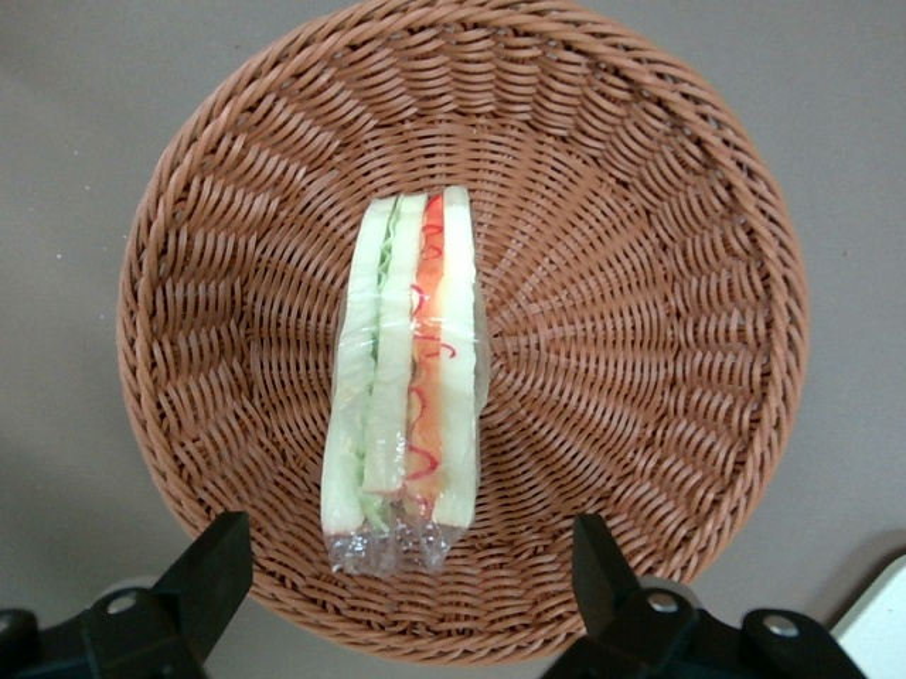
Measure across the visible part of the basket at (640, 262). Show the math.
True size: about 28.9 cm
Edges: (118, 331), (806, 331)
Apparent size = 806 - 118 = 688 px
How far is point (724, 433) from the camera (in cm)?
24.9
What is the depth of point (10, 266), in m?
0.281
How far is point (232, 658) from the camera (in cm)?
31.8
